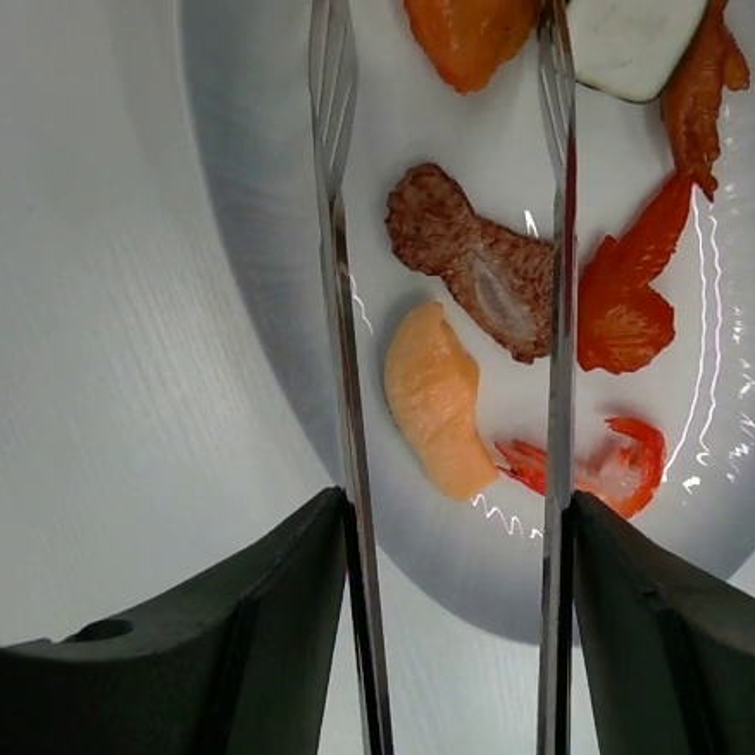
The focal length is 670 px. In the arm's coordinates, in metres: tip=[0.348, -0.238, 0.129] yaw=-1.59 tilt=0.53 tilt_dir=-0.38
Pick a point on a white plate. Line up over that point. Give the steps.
White plate: pixel (730, 395)
Where the gripper would land: (408, 374)
Offset right in the picture ≈ 0.131 m
Offset up in the picture ≈ -0.016 m
Picture right, in the arm's axes = (cos(yaw), sin(yaw)) = (cos(-1.59), sin(-1.59)) = (-0.019, -1.000)
Picture up, in the arm's axes = (-sin(yaw), cos(yaw)) = (1.000, -0.019)
Move = offset right · picture right + offset up · picture up = 0.131 · (-0.019, -1.000) + (-0.016) · (1.000, -0.019) = (-0.018, -0.131) m
Goal = tip + move = (0.348, -0.238) + (-0.018, -0.131) = (0.330, -0.369) m
Length of the move = √((-0.018)² + (-0.131)²) = 0.132 m
Lined up to begin with (within 0.02 m)? 0.132 ≥ 0.02, so no
